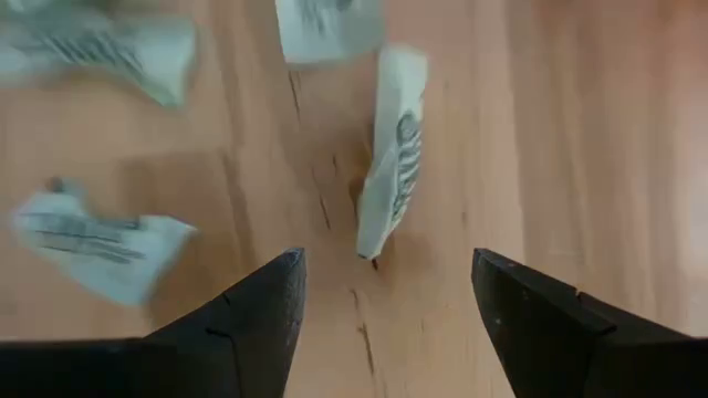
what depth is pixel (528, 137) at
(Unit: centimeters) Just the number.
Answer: 11.6
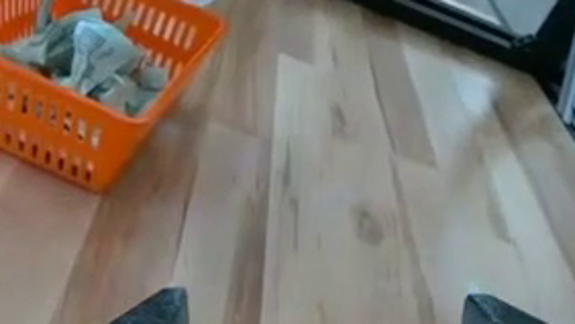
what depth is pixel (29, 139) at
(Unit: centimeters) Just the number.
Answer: 31.3
